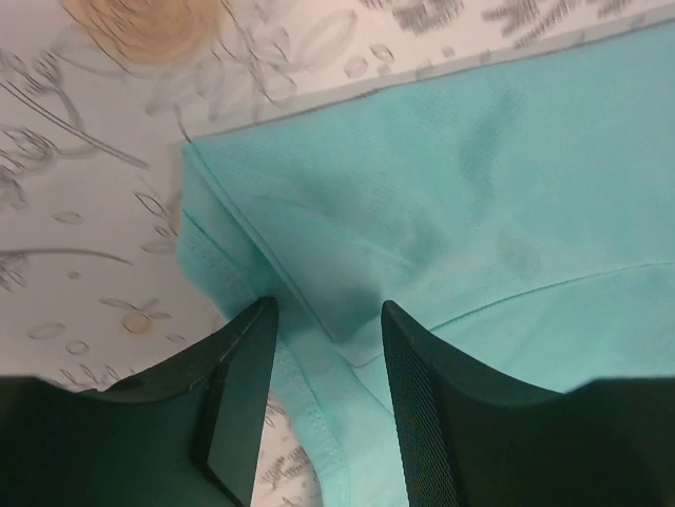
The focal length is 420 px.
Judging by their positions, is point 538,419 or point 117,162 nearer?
point 538,419

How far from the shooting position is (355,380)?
171 mm

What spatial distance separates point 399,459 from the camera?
0.346ft

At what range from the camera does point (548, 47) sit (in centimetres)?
12.9

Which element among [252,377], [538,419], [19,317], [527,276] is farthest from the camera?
[527,276]

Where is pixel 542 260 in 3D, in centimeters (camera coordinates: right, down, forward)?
(8.4, 0.1, 16.3)

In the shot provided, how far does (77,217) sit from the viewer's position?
124 millimetres

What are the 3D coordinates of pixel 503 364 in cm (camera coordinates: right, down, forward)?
(7.8, 4.8, 18.4)

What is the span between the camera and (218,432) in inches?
3.01

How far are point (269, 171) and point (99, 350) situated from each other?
3.48 inches

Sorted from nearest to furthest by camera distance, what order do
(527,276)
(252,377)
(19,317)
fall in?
(252,377) → (19,317) → (527,276)

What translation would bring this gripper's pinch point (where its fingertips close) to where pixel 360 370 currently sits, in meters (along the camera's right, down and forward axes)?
(0.014, 0.028, 0.019)

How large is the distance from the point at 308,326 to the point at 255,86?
0.278ft

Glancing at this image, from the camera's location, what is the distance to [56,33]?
0.103m

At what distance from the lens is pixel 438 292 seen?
15.9cm

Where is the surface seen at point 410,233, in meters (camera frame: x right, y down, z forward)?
(0.028, -0.008, 0.144)

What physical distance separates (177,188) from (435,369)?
9.1cm

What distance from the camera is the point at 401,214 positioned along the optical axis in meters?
0.140

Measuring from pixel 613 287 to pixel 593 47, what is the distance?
0.332ft

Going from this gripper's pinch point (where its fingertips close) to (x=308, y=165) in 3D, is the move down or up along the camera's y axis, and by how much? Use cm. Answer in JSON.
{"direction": "up", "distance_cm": 4.6}

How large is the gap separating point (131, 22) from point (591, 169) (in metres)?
0.157

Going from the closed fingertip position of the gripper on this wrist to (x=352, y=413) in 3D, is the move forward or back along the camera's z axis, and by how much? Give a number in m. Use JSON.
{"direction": "forward", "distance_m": 0.029}

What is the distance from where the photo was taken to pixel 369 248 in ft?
0.474

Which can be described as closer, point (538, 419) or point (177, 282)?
point (538, 419)

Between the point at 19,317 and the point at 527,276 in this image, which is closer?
the point at 19,317

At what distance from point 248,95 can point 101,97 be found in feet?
0.129

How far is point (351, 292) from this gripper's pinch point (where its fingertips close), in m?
0.011
